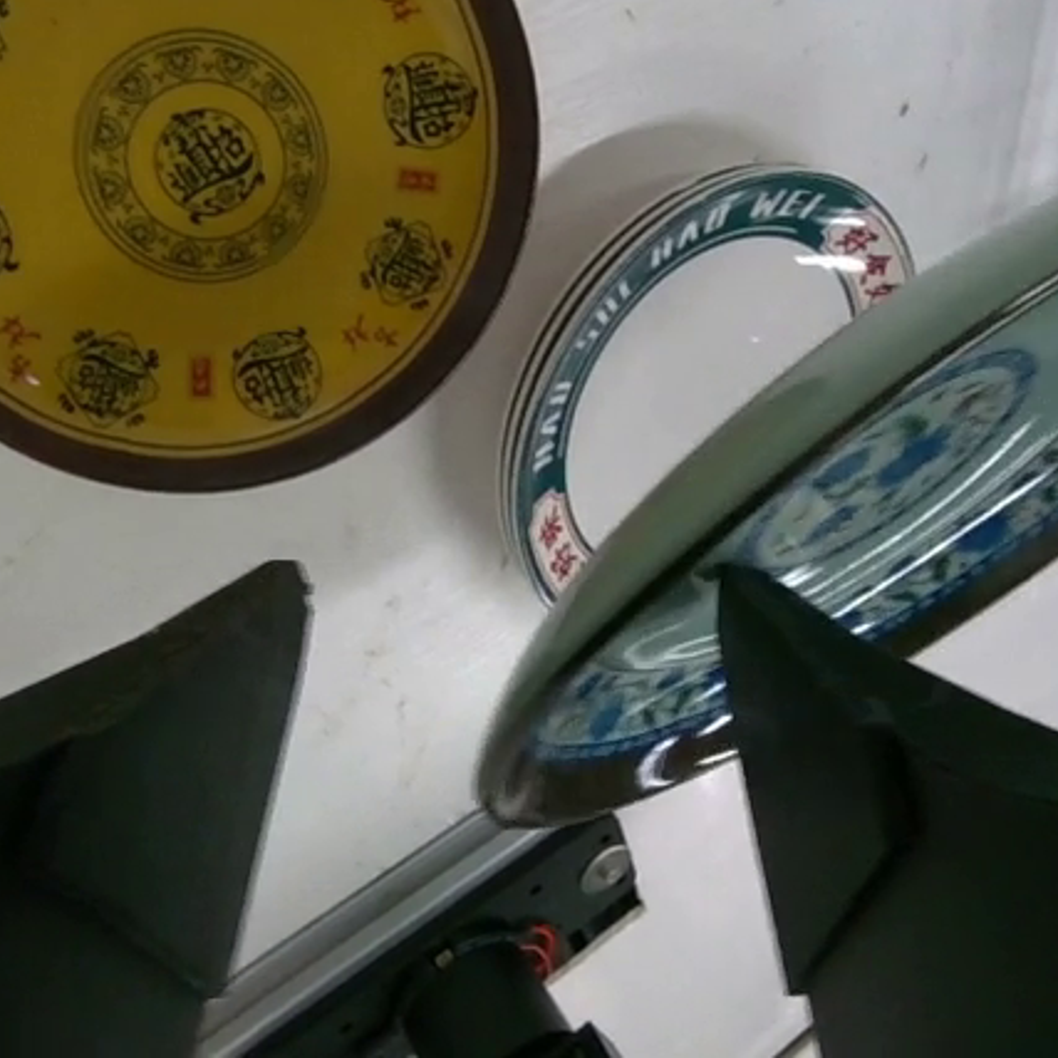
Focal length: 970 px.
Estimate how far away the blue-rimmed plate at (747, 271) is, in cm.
31.2
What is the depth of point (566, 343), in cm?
28.4
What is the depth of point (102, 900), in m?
0.083
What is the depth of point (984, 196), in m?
0.400
